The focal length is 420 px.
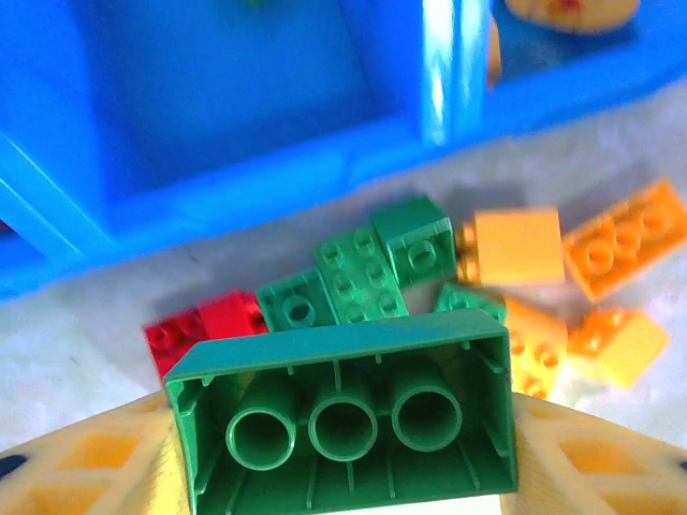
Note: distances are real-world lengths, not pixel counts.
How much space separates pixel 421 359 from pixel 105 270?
0.638 ft

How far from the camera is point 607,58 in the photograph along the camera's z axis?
17.4 cm

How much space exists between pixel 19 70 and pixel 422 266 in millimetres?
173

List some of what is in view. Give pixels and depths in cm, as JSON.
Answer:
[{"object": "green brick", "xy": [344, 413], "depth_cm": 8.8}]

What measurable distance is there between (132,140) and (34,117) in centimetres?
7.9

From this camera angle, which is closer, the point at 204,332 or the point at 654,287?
the point at 204,332

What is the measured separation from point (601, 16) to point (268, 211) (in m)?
0.194

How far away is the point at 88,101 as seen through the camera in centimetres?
18.0

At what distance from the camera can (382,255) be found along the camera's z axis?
200 mm

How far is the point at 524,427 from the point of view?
0.254 feet

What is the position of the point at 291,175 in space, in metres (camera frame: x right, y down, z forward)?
(-0.021, -0.033, 0.169)

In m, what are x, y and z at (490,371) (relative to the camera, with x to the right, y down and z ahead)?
(0.029, 0.022, 0.082)

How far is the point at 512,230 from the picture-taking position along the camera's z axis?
0.191 metres

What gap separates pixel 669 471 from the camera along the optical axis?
0.197 ft

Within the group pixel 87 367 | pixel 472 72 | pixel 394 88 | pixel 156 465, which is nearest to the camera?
pixel 156 465

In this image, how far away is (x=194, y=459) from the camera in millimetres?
80

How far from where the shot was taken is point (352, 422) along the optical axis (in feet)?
0.282

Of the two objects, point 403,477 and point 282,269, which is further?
point 282,269
